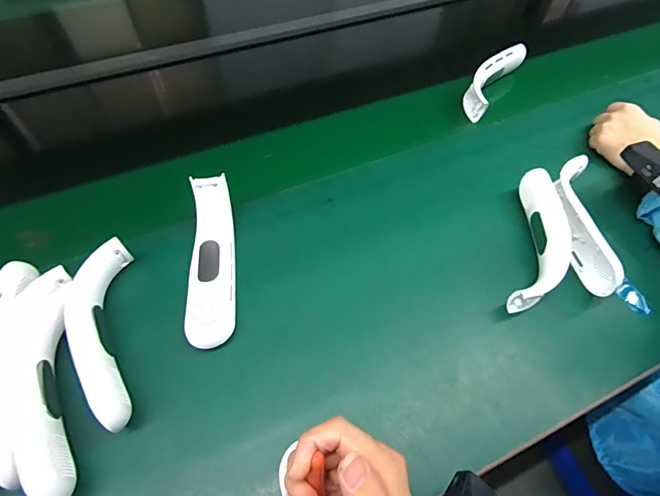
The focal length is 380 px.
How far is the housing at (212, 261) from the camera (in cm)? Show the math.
Opposite edges: (211, 176), (211, 349)
True size ~ 19.5 cm
Size in the image = 349 - 176 = 173 px
Depth = focal length * true size / size in the image = 380 * 19.5 / 173 = 42.8 cm
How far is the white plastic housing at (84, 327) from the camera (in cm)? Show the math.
Opposite edges: (113, 237), (111, 432)
True size ~ 19.7 cm
Size in the image = sqrt((113 - 111)**2 + (432 - 237)**2) = 195 px
Depth = focal length * true size / size in the image = 380 * 19.7 / 195 = 38.4 cm
